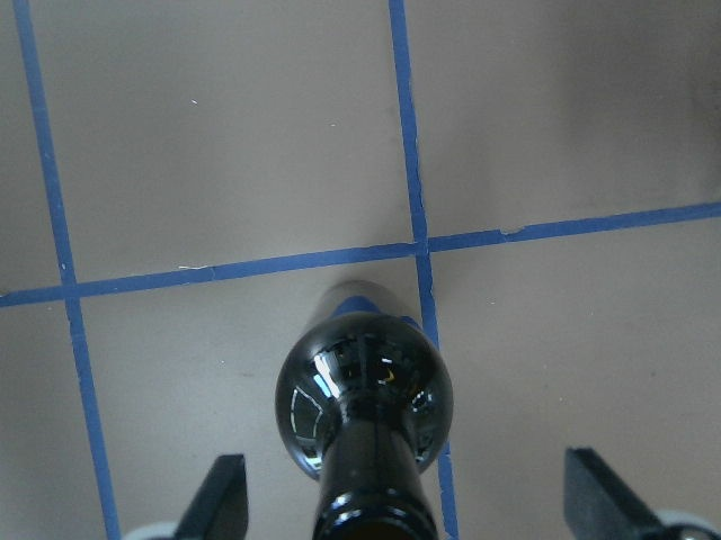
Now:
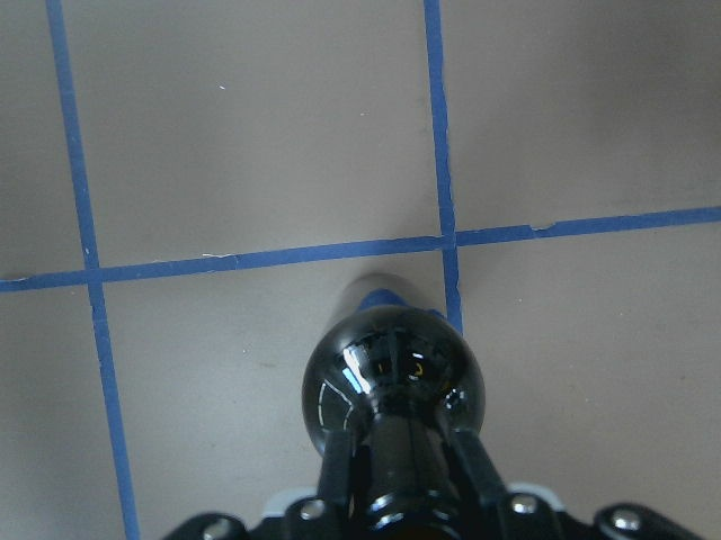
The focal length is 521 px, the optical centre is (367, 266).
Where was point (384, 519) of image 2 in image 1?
[343, 516]
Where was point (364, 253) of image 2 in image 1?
[338, 261]
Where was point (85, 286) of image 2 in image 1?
[62, 301]
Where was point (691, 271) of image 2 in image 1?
[657, 270]
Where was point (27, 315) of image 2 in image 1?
[4, 332]
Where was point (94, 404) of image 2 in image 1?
[74, 419]
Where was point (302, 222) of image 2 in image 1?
[277, 232]
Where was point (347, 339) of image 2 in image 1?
[318, 346]
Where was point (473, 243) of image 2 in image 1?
[446, 249]
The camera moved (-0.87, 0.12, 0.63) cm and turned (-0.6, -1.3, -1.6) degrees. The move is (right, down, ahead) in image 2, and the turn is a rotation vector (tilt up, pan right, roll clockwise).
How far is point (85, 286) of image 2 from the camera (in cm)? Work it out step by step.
In image 1: (62, 301)
Lens distortion: small
With the camera's turn undone = (62, 301) rotated by (0.6, 1.3, 1.6) degrees = (77, 287)
Shift in x = 77 - 85 = -8 px, too small to triangulate
Estimated depth ~ 35.5 cm
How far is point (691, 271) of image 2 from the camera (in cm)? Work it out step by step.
In image 1: (657, 270)
Lens distortion: small
With the camera's turn undone = (657, 270) rotated by (0.6, 1.3, 1.6) degrees = (672, 273)
Shift in x = 672 - 691 = -19 px
Pixels from centre = 672 - 367 = 305 px
Depth = (focal length * move right - pixels from centre * move ahead) / shift = (521 * (-0.87) - 305 * 0.63) / (-19) = (-453.27 - 192.15) / (-19) = -645.42 / (-19) = 34.0 cm
